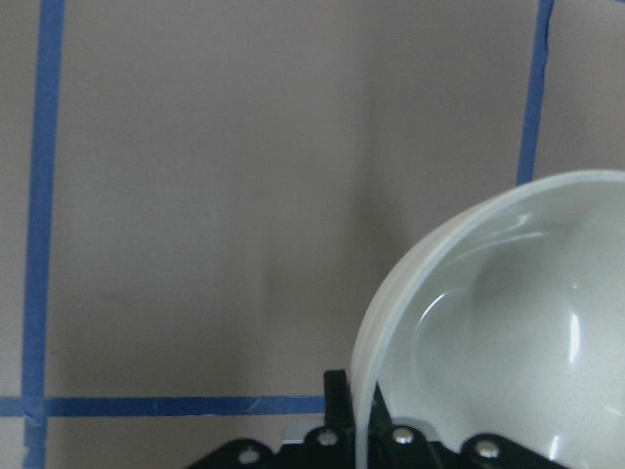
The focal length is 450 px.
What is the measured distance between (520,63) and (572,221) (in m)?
0.090

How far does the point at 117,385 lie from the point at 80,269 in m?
0.059

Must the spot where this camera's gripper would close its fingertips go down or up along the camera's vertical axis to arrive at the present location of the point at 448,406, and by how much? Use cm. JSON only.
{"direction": "down", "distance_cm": 2.3}

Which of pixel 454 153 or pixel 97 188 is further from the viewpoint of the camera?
pixel 454 153

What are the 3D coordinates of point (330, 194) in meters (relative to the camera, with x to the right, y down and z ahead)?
(0.008, -0.021, 0.230)

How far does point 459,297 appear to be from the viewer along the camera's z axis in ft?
0.733

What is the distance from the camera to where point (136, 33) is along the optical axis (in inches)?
8.13

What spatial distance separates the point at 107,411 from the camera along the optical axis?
220 mm

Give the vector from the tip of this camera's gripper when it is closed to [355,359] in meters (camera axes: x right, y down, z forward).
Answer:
(0.003, -0.011, 0.010)

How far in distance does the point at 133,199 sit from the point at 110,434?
116 mm

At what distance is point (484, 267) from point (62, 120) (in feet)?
0.688

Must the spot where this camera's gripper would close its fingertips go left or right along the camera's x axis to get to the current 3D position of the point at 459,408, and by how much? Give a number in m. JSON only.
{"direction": "right", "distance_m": 0.055}

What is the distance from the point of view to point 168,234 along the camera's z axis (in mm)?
218

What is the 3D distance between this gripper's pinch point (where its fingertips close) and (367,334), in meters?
0.032

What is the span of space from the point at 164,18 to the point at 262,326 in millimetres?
154

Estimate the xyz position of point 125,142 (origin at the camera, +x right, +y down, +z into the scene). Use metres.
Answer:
(-0.088, -0.044, 0.210)

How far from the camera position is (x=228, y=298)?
0.741ft

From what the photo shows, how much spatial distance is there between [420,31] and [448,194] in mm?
85

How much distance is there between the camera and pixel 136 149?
211mm

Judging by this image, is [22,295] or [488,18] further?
[488,18]

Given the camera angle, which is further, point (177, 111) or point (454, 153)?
point (454, 153)

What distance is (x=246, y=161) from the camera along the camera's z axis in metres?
0.221

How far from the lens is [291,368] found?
23.5 centimetres

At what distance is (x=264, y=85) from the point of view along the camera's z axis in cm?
21.9

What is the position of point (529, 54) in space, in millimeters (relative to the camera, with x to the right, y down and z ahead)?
(115, -98, 243)
